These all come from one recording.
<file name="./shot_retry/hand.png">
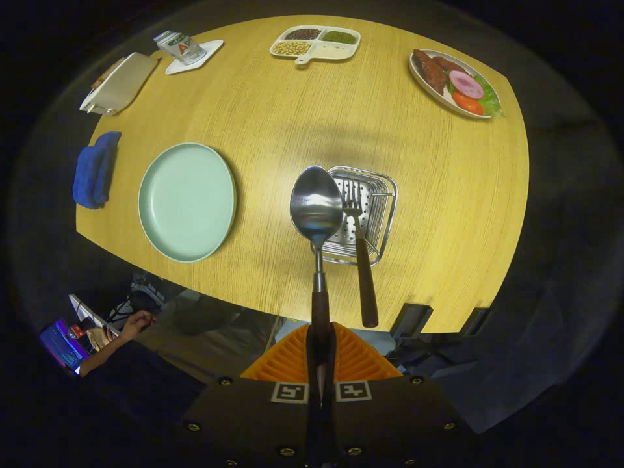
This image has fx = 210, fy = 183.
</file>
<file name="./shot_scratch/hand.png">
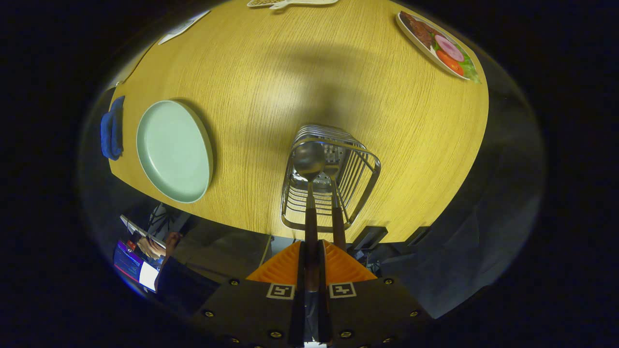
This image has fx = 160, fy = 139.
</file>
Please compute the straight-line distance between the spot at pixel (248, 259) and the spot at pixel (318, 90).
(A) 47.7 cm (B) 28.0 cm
A
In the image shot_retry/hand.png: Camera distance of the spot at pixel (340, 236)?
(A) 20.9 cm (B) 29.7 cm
B
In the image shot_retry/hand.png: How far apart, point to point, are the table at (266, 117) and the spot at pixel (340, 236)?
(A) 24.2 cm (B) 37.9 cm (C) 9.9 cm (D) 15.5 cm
A
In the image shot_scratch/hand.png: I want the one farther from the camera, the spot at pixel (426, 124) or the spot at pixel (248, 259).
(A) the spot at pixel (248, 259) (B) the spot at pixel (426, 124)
A
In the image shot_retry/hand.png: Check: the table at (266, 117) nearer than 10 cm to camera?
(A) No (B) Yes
A
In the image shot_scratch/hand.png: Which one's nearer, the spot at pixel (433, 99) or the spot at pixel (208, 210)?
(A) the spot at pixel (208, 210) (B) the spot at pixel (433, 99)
B
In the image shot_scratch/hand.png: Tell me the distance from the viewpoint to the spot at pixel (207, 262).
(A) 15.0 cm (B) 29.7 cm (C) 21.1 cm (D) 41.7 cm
B
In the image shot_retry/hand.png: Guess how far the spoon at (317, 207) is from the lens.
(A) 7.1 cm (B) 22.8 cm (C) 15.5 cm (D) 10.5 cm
C
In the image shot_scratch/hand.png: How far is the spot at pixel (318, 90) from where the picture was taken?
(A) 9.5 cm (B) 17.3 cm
B
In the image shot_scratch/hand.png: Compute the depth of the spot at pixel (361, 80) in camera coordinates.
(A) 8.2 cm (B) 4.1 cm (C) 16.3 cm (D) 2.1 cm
C
